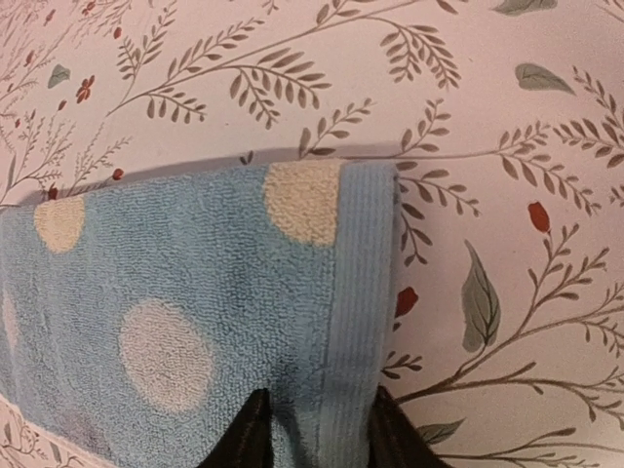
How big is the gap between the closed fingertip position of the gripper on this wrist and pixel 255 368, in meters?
0.022

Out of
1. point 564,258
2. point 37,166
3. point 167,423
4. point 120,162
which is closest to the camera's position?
point 564,258

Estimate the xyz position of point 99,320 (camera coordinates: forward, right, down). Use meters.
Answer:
(0.117, -0.090, 0.037)

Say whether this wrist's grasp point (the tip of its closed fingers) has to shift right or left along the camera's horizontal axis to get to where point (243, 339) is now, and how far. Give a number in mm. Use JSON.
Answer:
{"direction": "left", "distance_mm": 23}

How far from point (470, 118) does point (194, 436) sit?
0.146m

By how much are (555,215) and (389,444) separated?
81 mm

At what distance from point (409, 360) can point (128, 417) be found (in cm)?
11.7

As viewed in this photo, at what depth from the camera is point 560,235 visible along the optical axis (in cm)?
8.3

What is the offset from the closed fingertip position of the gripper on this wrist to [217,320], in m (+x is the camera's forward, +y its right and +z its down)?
(0.008, -0.032, -0.024)

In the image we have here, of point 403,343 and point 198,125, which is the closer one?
point 403,343

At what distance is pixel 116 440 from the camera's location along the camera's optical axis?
0.113 m

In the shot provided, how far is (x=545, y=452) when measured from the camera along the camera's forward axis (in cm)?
7.7

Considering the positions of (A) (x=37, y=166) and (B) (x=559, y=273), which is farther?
(A) (x=37, y=166)

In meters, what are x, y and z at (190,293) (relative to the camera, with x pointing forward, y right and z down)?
(0.105, -0.041, 0.021)

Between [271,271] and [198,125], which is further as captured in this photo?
[198,125]

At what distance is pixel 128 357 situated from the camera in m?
0.112

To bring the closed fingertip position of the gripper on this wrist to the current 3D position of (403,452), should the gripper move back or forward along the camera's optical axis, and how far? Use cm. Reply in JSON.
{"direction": "back", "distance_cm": 3.5}

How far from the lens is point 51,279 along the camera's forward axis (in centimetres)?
12.7

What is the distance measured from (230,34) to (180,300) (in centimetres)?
10.7

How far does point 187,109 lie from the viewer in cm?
12.0

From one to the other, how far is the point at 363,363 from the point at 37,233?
0.166m

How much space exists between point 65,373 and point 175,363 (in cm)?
7.9

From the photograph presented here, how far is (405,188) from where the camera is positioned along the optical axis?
0.097 m

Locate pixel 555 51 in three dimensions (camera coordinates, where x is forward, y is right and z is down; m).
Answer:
(0.085, 0.086, -0.065)

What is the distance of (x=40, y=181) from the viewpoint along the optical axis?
0.148 m

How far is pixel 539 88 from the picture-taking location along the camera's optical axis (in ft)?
0.284

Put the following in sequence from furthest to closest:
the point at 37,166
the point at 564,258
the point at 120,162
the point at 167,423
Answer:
the point at 37,166, the point at 120,162, the point at 167,423, the point at 564,258
